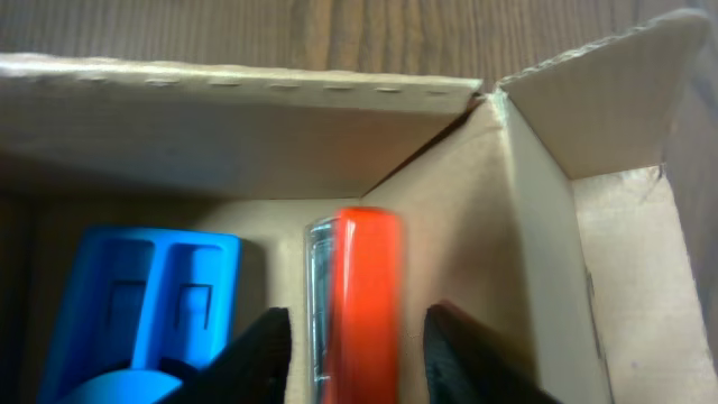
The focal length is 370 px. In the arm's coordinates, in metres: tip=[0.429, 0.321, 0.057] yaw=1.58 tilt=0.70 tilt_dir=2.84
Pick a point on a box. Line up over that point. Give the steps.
Box: pixel (514, 168)
Going straight down, the gripper lands at: (335, 324)
Gap right in the picture: about 0.025 m
Gap up in the picture: about 0.036 m
Picture right, in the arm's axes = (cos(yaw), sin(yaw)) = (cos(1.58), sin(1.58)) = (-0.009, 1.000)
Picture up, in the arm's axes = (-sin(yaw), cos(yaw)) = (-1.000, -0.009)
Move = gap right * picture right + gap up * picture up = 0.025 * (-0.009, 1.000) + 0.036 * (-1.000, -0.009) = (-0.036, 0.025) m
Target = tip + move = (0.429, 0.321) + (-0.036, 0.025) = (0.393, 0.346) m
Length of the move = sqrt((-0.036)^2 + 0.025^2) = 0.044 m
Already lined up (within 0.02 m)? 0.044 >= 0.02, so no
